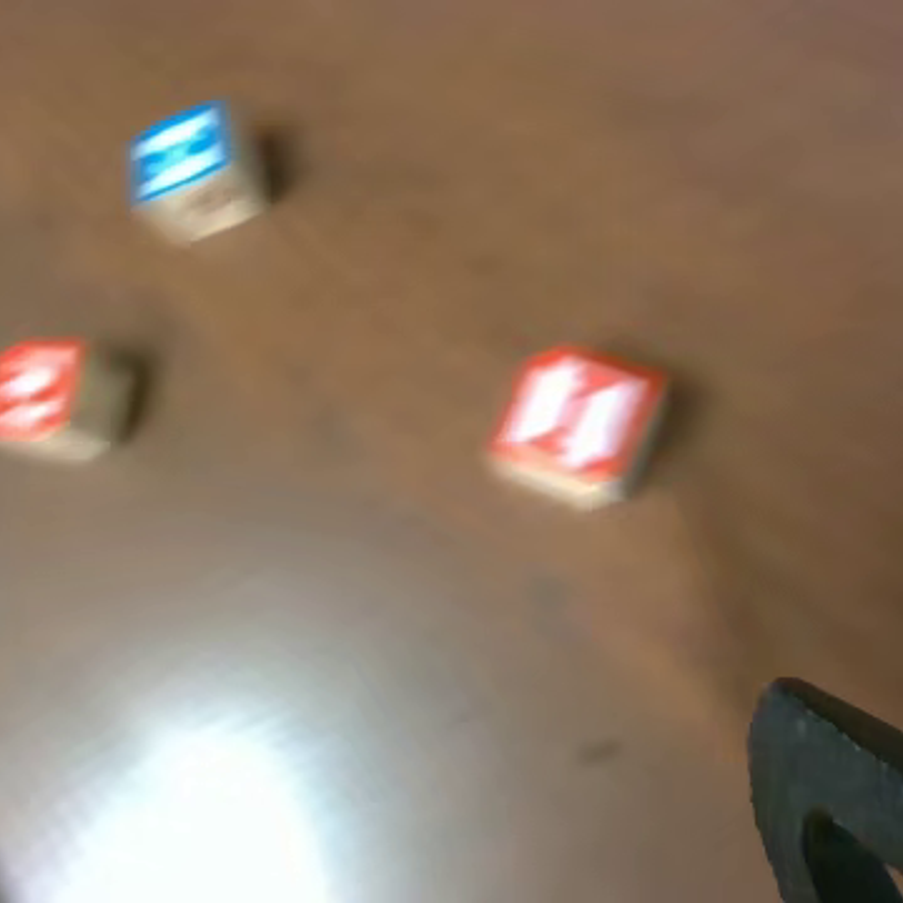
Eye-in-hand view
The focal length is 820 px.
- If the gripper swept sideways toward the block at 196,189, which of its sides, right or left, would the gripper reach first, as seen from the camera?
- right
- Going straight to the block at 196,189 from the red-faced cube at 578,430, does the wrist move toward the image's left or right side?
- left
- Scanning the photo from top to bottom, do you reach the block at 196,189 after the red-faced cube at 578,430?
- no
